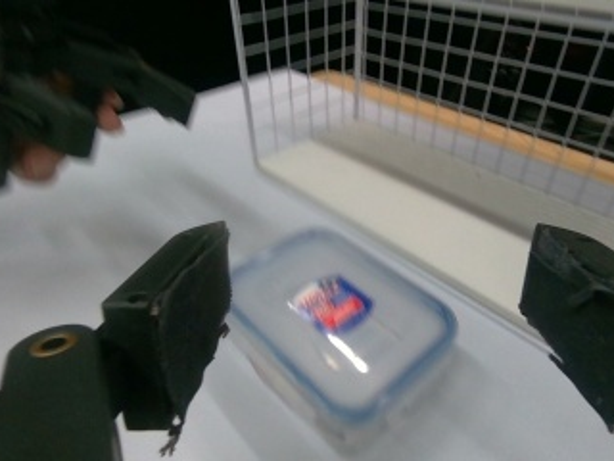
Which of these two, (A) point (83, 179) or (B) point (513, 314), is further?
(A) point (83, 179)

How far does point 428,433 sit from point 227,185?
0.974ft

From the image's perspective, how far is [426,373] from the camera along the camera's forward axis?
0.20m

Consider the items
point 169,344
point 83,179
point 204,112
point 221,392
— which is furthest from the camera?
point 204,112

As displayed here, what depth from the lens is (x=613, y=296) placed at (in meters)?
0.07

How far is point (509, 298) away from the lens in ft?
0.91

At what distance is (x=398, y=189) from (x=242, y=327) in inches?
8.67

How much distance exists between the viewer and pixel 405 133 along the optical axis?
1.587 feet

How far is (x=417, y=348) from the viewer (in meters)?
0.20

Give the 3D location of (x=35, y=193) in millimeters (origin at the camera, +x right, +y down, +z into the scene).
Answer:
(-268, -37, 430)

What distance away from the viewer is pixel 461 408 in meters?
0.23

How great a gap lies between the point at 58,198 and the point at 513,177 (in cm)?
44.7

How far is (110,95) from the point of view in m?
0.28

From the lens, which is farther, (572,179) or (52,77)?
(572,179)

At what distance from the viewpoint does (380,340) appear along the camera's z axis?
0.687ft

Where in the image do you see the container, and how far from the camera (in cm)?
(346, 321), 21.9 cm

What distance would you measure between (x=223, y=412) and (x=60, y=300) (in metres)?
0.16

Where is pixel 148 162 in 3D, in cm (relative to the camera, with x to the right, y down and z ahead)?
(-17.3, -7.5, 47.2)
